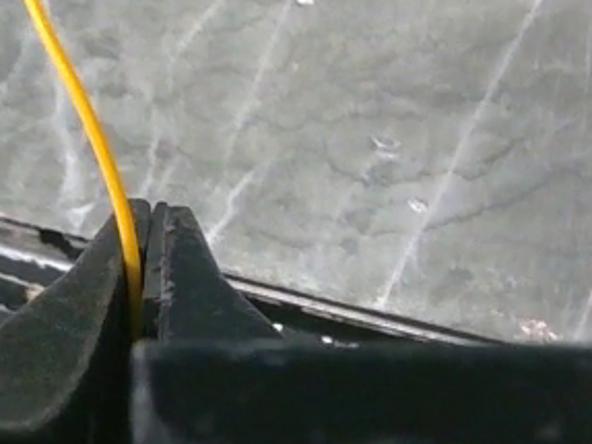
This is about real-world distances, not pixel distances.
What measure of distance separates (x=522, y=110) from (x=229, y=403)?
0.160 metres

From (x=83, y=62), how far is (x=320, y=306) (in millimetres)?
93

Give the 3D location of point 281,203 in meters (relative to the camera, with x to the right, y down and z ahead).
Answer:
(-0.004, -0.005, 0.216)

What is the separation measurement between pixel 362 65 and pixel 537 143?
0.135 ft

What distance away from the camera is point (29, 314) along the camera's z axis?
94 mm

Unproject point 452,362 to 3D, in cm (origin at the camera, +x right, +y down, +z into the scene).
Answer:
(0.6, 0.5, 3.6)

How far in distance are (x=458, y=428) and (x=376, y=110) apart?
6.66 inches

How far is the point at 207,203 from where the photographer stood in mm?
227

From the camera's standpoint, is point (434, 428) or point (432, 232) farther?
point (432, 232)

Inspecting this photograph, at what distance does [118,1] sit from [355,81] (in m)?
0.072

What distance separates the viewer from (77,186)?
249mm

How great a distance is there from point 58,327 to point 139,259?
0.025 meters

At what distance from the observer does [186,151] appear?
0.227 m

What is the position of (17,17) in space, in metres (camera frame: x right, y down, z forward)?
(-0.082, -0.059, 0.250)

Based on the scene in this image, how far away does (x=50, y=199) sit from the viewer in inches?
10.02

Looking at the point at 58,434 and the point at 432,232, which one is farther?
the point at 432,232

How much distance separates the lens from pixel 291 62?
208mm

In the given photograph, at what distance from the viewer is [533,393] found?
0.035 metres

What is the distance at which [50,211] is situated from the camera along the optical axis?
25.5cm

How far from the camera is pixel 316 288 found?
215 millimetres
